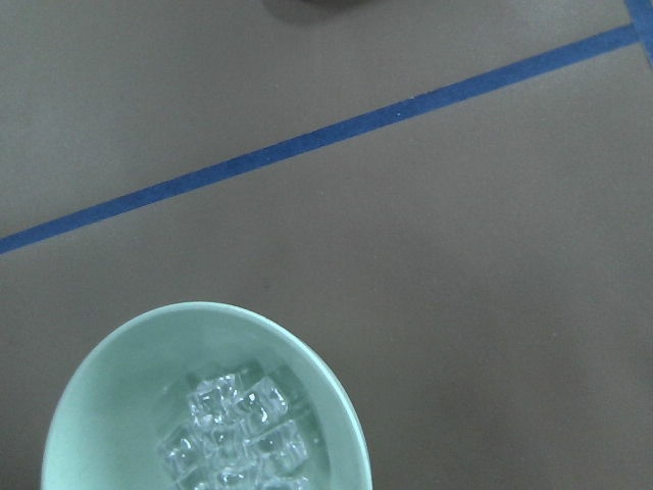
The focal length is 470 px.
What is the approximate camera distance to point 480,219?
21.6 centimetres

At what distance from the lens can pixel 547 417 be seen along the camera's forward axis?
19.7 centimetres

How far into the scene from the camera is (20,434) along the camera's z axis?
0.868ft

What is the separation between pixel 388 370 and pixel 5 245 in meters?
0.243

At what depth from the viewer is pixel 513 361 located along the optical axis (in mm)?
204

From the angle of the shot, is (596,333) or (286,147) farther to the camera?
(286,147)

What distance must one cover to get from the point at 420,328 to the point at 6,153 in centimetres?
27.8

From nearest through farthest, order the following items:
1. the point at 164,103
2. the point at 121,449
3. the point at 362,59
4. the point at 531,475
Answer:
the point at 531,475 → the point at 121,449 → the point at 362,59 → the point at 164,103

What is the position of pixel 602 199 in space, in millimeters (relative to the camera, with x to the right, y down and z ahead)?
(119, -19, 204)

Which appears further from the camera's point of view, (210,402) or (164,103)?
(164,103)

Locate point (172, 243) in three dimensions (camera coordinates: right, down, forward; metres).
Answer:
(-0.084, 0.000, 0.257)

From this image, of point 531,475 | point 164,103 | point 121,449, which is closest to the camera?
point 531,475

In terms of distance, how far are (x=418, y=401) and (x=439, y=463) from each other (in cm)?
2.7

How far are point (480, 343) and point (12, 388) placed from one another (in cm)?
26.0

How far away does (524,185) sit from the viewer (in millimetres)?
213

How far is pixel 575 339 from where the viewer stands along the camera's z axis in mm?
199

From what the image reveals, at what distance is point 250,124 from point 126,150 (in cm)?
7.9

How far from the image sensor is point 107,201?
27.3 centimetres

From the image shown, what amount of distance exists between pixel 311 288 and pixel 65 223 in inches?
6.20

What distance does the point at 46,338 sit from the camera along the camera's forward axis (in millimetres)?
270

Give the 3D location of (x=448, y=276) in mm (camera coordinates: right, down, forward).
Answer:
(55, 15, 216)

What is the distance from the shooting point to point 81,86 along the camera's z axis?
291mm

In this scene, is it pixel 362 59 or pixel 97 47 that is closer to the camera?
pixel 362 59
